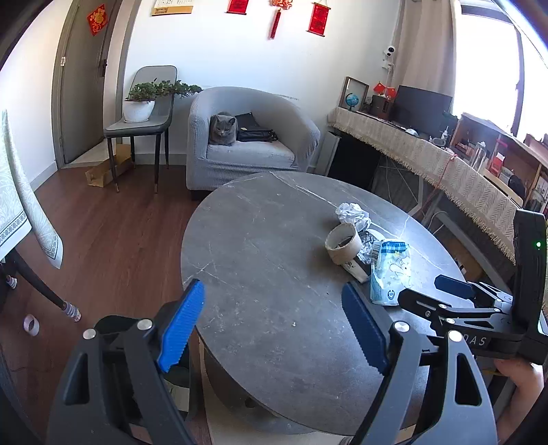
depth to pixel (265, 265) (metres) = 0.22
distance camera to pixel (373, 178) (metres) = 1.69
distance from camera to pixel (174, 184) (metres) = 1.30
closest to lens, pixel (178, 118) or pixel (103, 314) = pixel (103, 314)
